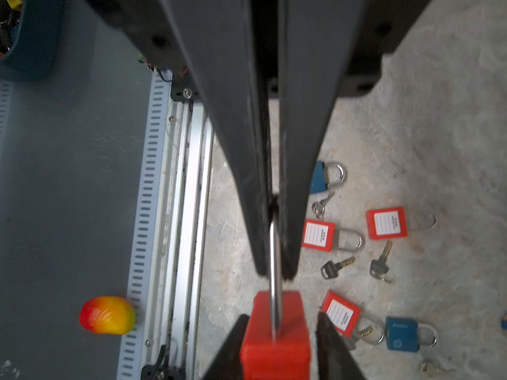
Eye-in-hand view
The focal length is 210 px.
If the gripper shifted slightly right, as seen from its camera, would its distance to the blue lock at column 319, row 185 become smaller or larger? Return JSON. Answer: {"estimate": "smaller"}
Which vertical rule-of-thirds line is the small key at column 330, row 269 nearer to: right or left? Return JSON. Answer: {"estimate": "right"}
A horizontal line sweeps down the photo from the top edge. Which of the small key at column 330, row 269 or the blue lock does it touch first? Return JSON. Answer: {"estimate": "the blue lock"}
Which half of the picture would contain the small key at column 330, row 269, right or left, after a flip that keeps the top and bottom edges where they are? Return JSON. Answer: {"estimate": "left"}
